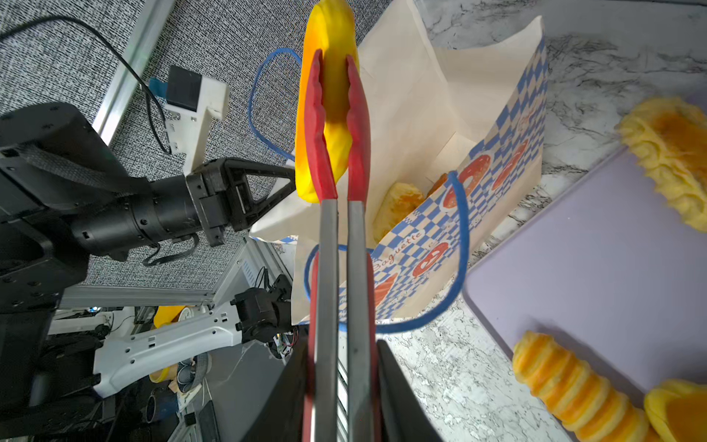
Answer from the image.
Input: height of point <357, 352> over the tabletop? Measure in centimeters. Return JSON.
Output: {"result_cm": 36.6}
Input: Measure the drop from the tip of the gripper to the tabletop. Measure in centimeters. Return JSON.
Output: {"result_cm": 35.2}
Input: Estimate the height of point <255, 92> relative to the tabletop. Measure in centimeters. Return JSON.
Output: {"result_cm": 16.9}
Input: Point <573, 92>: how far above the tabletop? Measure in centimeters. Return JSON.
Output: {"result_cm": 0.0}
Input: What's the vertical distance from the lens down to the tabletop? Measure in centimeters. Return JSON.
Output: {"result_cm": 43.8}
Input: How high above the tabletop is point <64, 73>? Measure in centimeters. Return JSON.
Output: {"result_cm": 44.3}
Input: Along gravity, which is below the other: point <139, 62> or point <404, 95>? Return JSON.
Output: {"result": "point <404, 95>"}
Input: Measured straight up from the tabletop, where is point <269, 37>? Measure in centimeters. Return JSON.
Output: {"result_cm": 20.0}
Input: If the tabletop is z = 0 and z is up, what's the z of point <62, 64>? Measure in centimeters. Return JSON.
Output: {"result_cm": 44.9}
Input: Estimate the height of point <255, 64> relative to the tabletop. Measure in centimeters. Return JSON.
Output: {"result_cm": 19.8}
